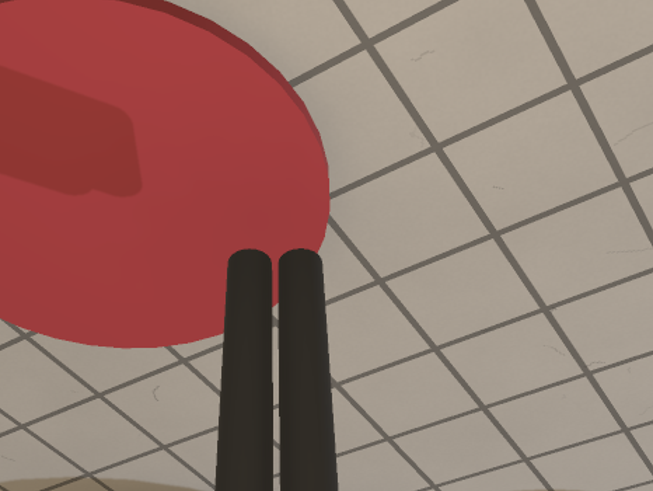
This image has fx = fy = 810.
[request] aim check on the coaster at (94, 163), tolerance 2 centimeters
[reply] No.
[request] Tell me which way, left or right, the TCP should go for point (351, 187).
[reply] Right.
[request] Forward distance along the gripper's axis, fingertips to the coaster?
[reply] 2 centimeters.
